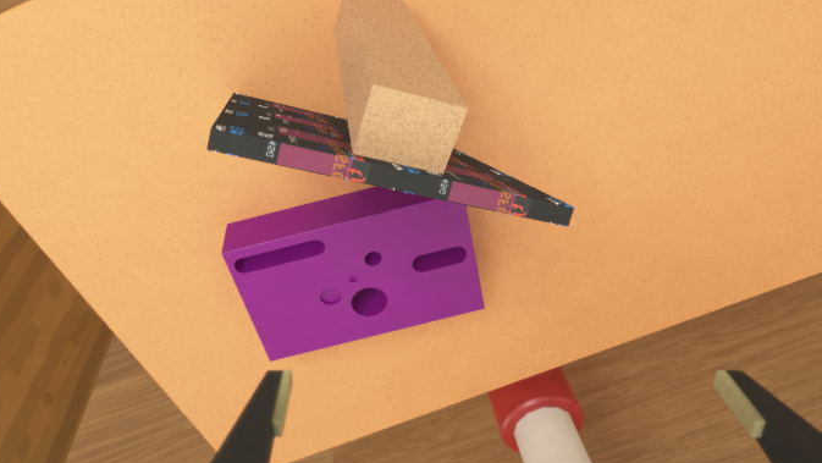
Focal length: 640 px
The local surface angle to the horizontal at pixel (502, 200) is 17°.
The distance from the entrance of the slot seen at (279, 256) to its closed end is 1.7cm.
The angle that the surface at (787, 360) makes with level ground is 90°.
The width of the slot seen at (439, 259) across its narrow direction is 1.7cm.
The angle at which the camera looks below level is 56°.
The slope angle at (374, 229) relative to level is 0°.
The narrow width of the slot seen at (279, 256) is 1.5cm.
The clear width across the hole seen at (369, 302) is 3.0cm.
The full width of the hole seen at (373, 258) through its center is 1.4cm.
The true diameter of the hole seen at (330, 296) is 1.7cm.
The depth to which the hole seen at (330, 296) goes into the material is 0.4cm.
